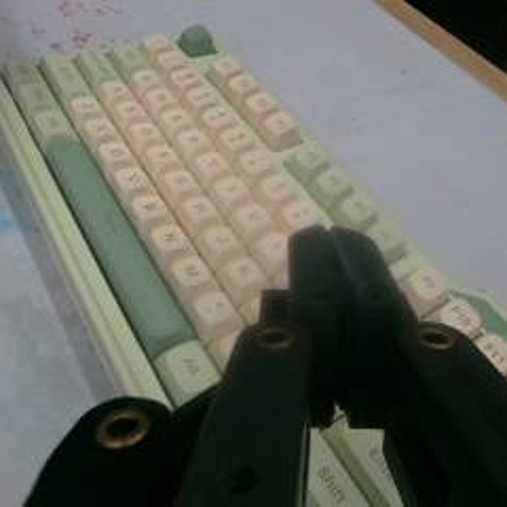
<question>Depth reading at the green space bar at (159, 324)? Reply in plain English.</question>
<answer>About 6.5 inches from the camera.</answer>
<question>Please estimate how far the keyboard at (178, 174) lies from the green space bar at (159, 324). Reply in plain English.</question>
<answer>Roughly 3.1 inches.</answer>
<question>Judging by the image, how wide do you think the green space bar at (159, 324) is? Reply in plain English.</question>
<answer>Just about 0.7 inches.</answer>
